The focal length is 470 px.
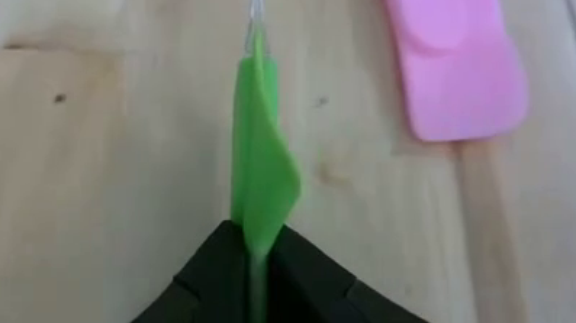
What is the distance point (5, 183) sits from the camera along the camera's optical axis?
0.11m

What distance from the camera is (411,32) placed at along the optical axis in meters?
0.14

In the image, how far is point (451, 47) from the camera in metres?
0.14

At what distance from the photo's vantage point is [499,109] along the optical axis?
0.14m

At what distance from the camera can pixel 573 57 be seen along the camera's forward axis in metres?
0.15

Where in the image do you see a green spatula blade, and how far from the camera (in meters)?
(264, 183), 0.093 meters

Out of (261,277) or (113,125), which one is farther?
(113,125)

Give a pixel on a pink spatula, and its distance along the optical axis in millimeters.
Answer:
[449, 45], 138 millimeters

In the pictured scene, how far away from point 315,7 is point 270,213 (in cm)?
7.5

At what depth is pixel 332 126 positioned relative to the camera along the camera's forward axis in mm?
130

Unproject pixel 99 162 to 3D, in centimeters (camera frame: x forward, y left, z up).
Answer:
(11.5, 4.8, 0.0)

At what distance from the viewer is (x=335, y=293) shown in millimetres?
72

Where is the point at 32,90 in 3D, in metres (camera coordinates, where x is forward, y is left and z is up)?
(0.118, 0.068, 0.019)

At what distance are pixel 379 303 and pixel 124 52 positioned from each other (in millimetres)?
95

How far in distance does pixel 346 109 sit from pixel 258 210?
5.1 cm

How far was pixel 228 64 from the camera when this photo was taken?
13.1 cm

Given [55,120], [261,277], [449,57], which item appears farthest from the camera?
[449,57]

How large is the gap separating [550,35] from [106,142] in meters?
0.13
